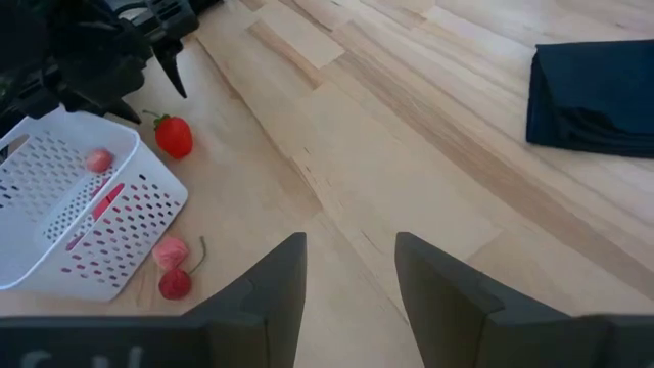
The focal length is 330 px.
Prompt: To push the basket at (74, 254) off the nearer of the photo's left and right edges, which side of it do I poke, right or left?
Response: right

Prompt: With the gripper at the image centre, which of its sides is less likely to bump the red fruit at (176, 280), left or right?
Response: right

